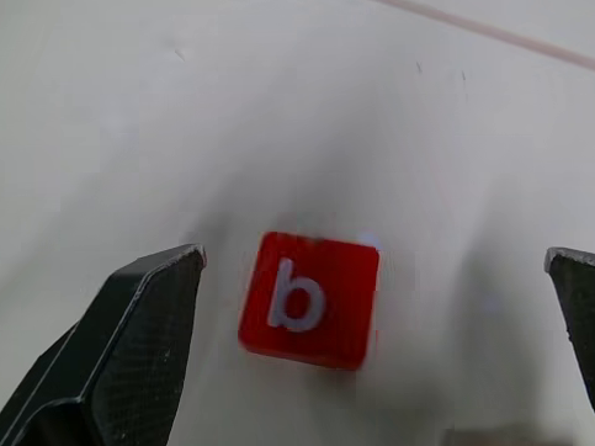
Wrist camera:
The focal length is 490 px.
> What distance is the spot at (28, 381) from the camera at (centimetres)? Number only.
5.9
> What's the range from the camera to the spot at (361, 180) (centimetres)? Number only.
15.3
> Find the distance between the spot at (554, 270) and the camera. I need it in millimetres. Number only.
97
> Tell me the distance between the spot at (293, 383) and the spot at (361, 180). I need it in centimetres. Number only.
6.6
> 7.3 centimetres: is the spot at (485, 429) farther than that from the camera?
Yes.
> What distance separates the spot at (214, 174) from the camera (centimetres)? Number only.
15.2
